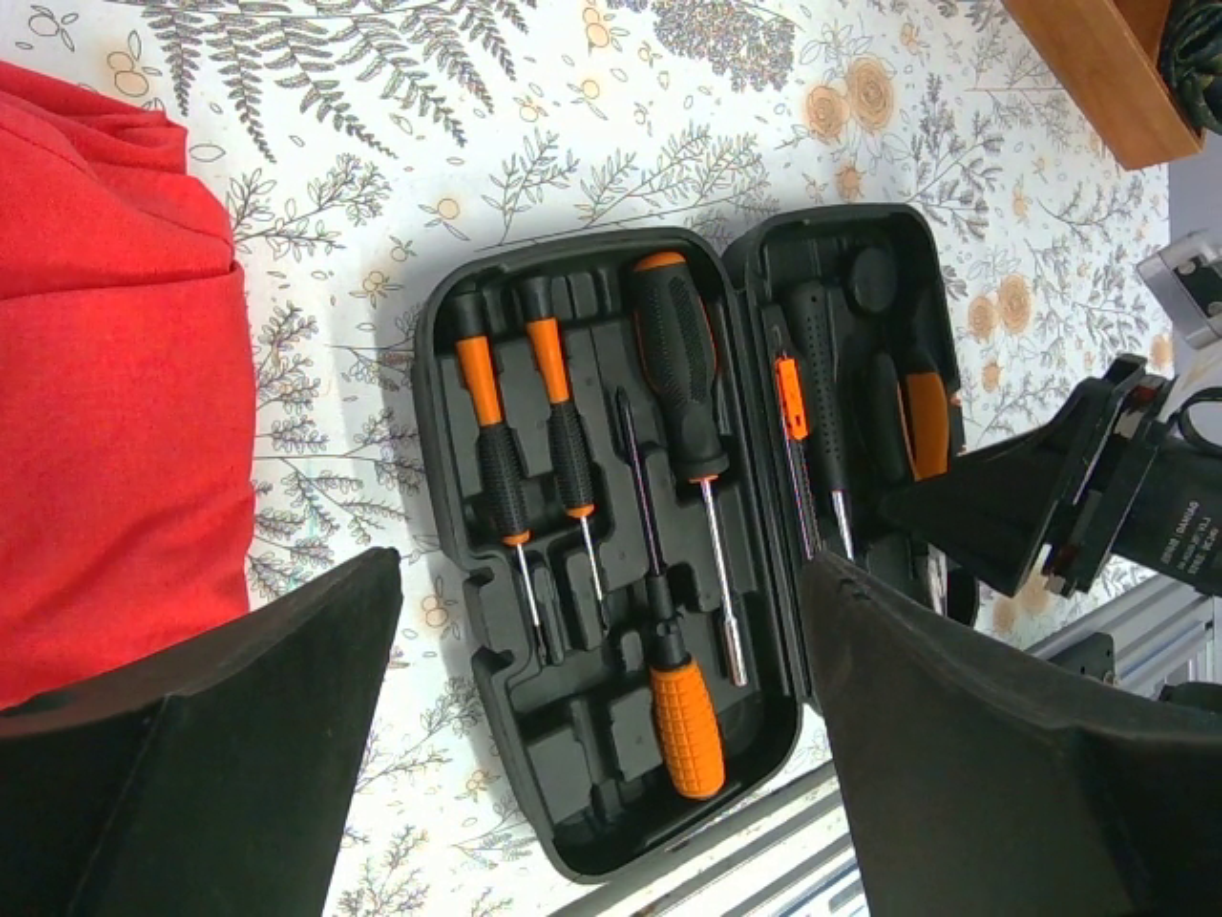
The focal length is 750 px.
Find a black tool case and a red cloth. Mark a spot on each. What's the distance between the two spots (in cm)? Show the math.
Black tool case: at (569, 721), depth ≈ 30.0 cm
Red cloth: at (125, 342), depth ≈ 20.3 cm
Gap across the image ≈ 18.0 cm
Depth gap = 30.0 - 20.3 = 9.7 cm
Total distance = √(gap across the image² + depth gap²) = √(18.0² + 9.7²) = 20.4 cm
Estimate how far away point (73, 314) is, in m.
0.193
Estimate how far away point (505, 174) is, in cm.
29.7
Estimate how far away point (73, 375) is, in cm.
19.6
